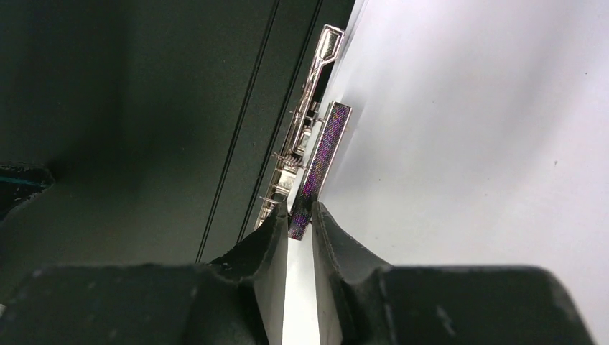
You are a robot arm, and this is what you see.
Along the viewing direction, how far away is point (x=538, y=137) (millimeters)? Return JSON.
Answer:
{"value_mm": 150}
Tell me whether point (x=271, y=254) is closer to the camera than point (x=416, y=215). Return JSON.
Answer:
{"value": true}
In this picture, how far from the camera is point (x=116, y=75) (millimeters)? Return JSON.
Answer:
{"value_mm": 171}
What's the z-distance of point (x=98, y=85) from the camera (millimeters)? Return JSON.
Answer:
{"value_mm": 174}
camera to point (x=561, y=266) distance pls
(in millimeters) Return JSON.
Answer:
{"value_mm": 162}
